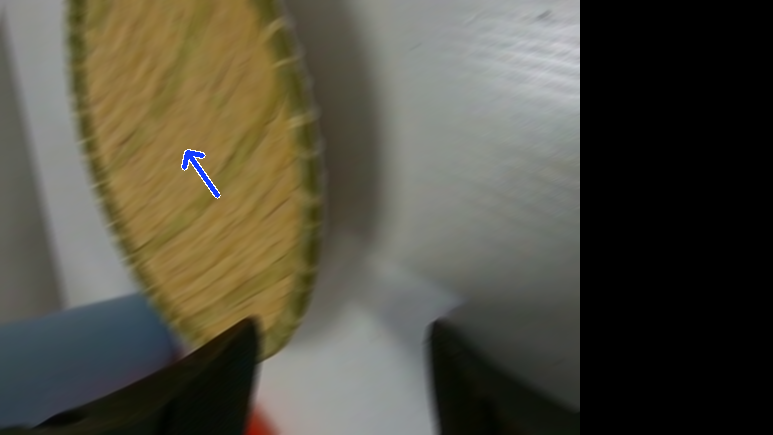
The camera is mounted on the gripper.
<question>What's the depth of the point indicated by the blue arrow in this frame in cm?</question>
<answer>It's roughly 20.6 centimeters from the lens.</answer>
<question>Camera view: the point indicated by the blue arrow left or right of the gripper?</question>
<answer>Looks like left.</answer>
